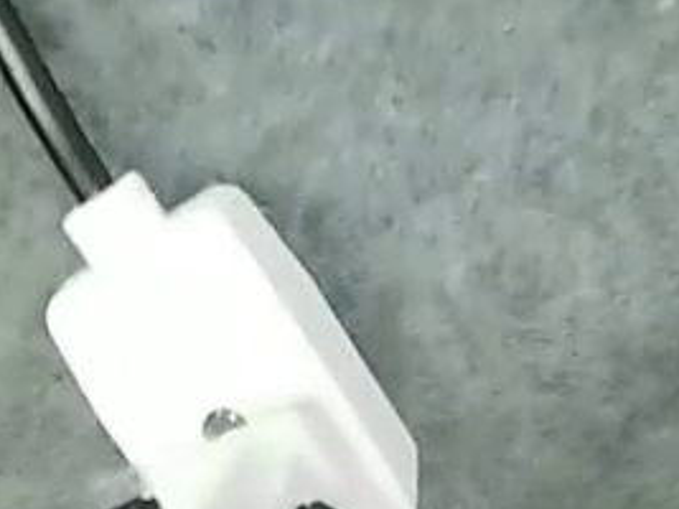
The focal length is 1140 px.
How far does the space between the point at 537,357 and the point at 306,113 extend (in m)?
0.049

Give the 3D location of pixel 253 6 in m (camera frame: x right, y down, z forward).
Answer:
(-0.011, -0.031, 0.146)

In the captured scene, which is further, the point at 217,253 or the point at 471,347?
the point at 471,347

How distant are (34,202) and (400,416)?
0.060 metres

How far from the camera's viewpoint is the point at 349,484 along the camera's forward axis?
0.148 m

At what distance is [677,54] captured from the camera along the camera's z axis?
153 millimetres

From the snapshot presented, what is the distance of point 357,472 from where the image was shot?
0.148 metres

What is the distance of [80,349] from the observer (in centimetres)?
14.4

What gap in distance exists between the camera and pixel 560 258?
0.161m

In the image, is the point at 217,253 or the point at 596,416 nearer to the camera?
the point at 217,253

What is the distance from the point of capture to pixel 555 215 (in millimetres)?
159

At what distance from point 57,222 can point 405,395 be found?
5.5 cm

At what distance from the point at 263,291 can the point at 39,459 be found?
0.162 ft

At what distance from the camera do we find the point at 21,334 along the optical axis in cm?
15.8

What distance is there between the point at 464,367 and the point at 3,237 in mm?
67

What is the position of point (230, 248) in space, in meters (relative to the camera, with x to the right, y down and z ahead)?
(-0.013, -0.001, 0.140)

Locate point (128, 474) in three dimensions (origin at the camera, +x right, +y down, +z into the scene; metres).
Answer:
(-0.031, 0.033, 0.166)

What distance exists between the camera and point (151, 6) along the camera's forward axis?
0.145 meters

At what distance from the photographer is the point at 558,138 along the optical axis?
155 millimetres

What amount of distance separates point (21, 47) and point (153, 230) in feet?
0.093

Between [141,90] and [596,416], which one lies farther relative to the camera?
[596,416]
